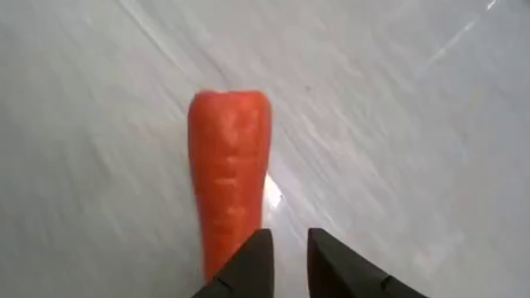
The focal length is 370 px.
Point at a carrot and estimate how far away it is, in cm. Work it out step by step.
Pixel: (228, 174)
Edges: (194, 187), (265, 187)
Apparent span = 265 − 194 = 71 px
Physical span ≈ 3.2 cm
Distance = focal length × physical span ÷ apparent span = 370 × 3.2 ÷ 71 = 16.7 cm
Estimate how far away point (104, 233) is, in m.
0.190
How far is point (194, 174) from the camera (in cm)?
16.9
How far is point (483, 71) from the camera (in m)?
0.218
